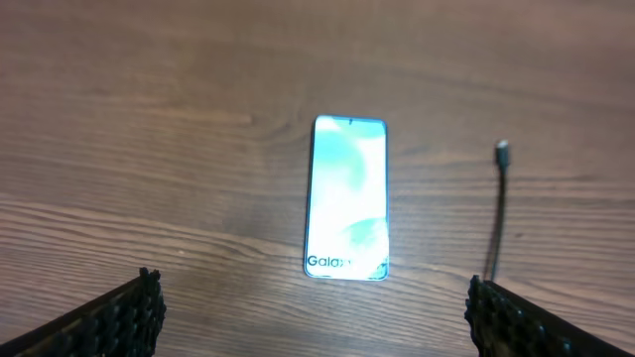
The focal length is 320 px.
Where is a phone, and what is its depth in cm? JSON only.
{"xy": [347, 216], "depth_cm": 30.1}
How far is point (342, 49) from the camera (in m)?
0.367
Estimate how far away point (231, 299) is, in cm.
28.1
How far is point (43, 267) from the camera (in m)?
0.276
